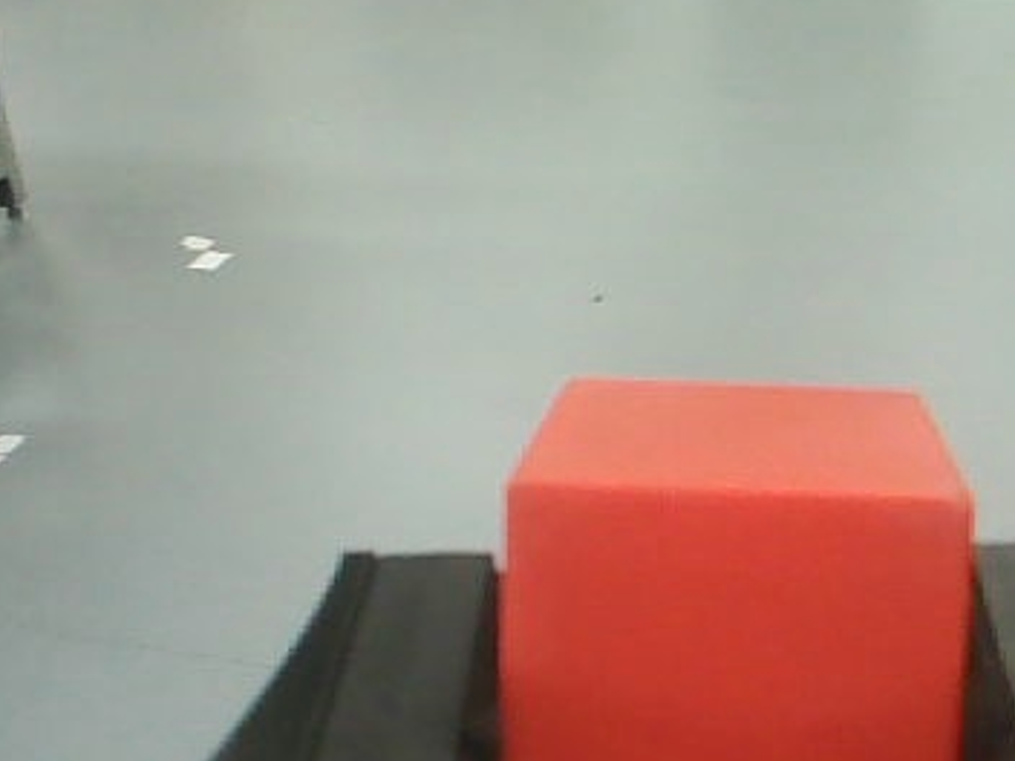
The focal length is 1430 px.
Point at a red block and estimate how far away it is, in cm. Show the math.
Pixel: (736, 580)
Endpoints: (502, 642), (963, 661)
Size in pixels = sqrt((963 - 502)^2 + (661 - 642)^2) = 461 px
Actual size: about 3.4 cm
Distance = focal length * actual size / size in pixels = 1430 * 3.4 / 461 = 10.5 cm
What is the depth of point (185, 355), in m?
2.133
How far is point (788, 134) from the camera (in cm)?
294.0
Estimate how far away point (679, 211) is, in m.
2.589
